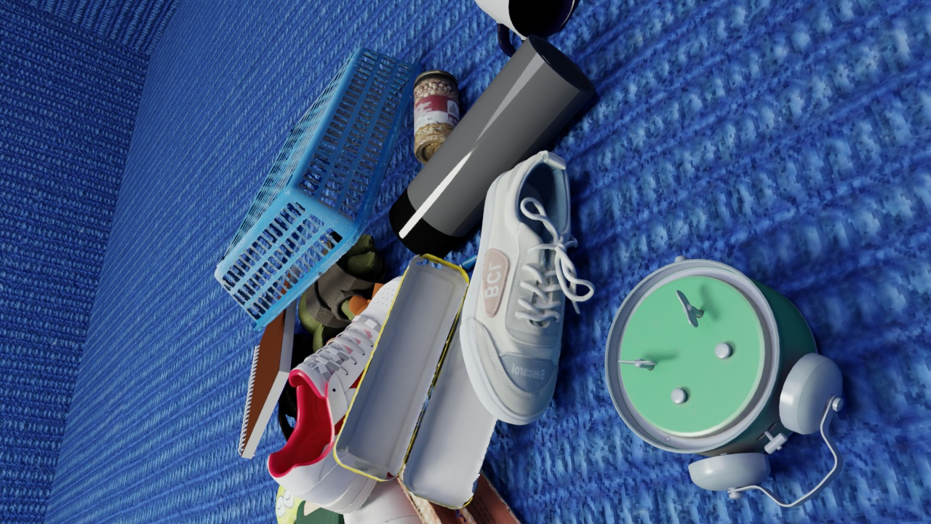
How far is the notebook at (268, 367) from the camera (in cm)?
90.4
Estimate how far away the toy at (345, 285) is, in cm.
86.0
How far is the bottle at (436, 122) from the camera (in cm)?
80.4
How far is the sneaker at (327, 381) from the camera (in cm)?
62.3
